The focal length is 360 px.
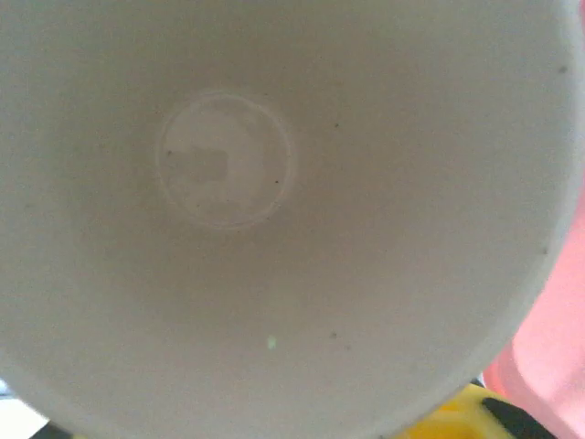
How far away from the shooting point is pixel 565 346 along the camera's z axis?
0.295 meters

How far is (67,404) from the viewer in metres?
0.045

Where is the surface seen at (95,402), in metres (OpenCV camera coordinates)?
(-0.026, 0.024, 0.048)

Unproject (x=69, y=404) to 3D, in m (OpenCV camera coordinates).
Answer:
(-0.028, 0.023, 0.045)

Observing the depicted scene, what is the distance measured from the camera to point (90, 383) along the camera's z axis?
5.0 cm

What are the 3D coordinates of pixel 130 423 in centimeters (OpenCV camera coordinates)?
(-2.2, 2.7, 4.8)

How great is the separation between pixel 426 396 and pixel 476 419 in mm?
14

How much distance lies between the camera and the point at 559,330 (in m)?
0.300

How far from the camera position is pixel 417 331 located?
0.061 metres

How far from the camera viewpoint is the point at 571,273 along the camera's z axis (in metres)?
0.289

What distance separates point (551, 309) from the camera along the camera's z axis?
30.8 cm

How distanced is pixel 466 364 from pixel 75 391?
0.055 metres

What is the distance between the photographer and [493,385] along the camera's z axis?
375 millimetres

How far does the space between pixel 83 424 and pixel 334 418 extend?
3.3 centimetres

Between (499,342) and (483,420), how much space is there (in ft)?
0.049

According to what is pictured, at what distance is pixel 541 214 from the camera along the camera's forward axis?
55 mm
